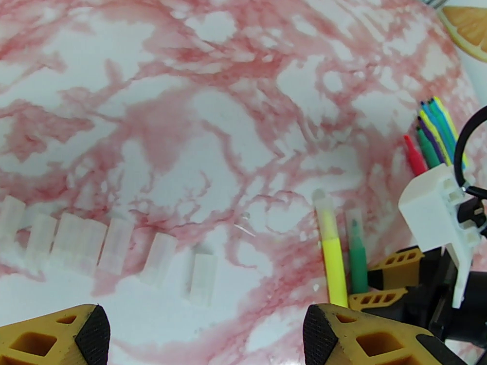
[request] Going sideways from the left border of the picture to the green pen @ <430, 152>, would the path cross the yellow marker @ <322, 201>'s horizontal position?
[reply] Yes.
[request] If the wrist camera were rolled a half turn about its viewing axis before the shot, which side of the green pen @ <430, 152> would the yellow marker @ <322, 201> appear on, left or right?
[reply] Right.
